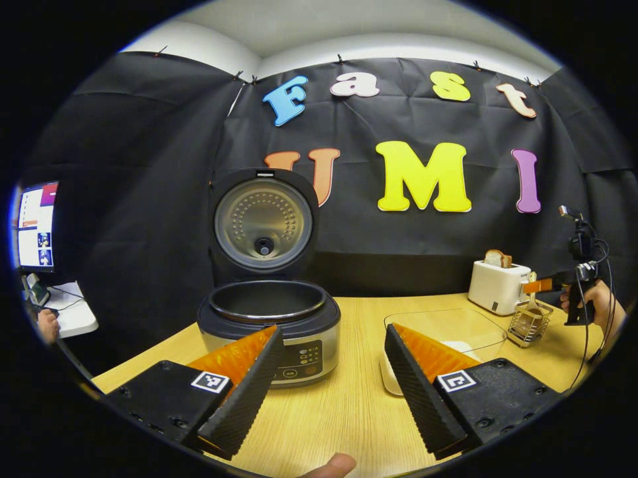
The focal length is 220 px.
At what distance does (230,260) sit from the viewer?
391 millimetres

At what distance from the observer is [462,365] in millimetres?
69

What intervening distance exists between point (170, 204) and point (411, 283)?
39.78 inches

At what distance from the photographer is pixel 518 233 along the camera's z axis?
0.500 meters

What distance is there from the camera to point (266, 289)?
38.6cm

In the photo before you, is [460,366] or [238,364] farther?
[238,364]

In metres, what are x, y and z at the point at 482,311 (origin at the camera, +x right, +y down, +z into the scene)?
(0.464, 0.241, 0.439)

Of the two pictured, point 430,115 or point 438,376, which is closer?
point 438,376

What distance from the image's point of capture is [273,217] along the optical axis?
406 millimetres

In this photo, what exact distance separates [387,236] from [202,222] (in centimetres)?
76.2

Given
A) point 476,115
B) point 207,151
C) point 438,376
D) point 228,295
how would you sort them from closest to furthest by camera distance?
1. point 438,376
2. point 228,295
3. point 476,115
4. point 207,151

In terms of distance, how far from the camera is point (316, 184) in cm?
75.8

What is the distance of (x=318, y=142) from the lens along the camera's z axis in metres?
0.762

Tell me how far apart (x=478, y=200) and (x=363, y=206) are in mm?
406

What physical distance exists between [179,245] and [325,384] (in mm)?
807

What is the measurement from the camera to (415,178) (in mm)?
626

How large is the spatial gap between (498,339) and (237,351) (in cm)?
49.6

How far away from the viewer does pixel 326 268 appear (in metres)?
0.745

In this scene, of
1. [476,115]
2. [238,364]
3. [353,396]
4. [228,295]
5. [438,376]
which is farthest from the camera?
[476,115]

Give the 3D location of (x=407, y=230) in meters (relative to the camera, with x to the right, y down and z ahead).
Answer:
(0.291, -0.032, 0.656)

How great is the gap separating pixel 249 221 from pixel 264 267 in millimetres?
108

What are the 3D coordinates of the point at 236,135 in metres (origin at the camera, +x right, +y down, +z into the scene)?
(-0.408, -0.557, 0.845)

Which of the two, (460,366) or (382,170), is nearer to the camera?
(460,366)
